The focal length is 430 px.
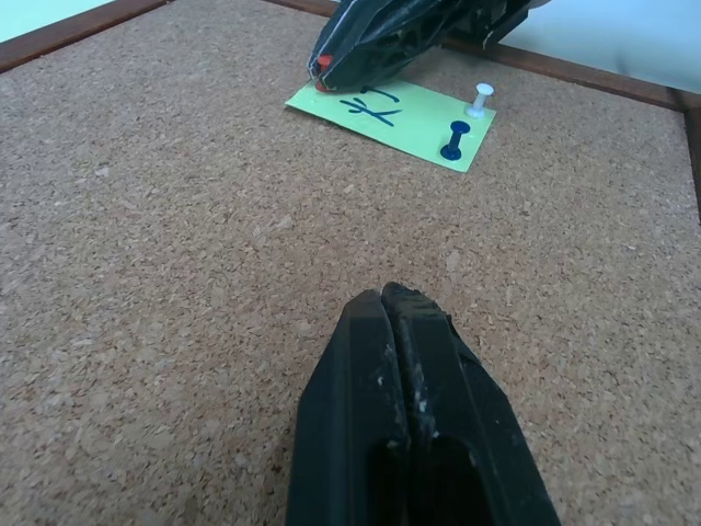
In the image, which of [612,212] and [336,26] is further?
[336,26]

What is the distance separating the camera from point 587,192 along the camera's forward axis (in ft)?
0.478

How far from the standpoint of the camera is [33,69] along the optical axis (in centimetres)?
16.9

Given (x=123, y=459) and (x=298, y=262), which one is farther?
(x=298, y=262)

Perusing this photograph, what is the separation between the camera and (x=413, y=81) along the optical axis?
0.188 metres

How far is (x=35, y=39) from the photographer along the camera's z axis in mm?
182

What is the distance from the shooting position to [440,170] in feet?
0.482

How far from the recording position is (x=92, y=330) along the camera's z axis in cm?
9.6

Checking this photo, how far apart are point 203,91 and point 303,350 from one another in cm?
12.2

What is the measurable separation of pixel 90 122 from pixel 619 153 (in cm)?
19.5

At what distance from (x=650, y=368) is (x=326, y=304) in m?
0.079

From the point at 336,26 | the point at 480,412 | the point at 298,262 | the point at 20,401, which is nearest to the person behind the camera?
the point at 480,412

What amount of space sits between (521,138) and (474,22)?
0.066 metres

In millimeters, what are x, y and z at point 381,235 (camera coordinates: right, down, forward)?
(9, -9, 124)

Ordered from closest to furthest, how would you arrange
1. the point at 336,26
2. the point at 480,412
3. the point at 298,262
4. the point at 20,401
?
the point at 480,412 → the point at 20,401 → the point at 298,262 → the point at 336,26

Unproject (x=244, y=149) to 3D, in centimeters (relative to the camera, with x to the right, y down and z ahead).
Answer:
(-3.6, -3.9, 14.5)

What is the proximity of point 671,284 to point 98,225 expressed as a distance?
6.37 inches

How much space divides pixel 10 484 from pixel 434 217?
11.5cm

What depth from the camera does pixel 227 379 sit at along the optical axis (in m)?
0.092

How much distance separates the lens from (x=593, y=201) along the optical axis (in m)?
0.143

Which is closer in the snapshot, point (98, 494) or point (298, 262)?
point (98, 494)

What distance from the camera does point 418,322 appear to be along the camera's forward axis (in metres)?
0.078

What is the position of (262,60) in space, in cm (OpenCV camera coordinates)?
(-3.9, -9.1, 18.9)
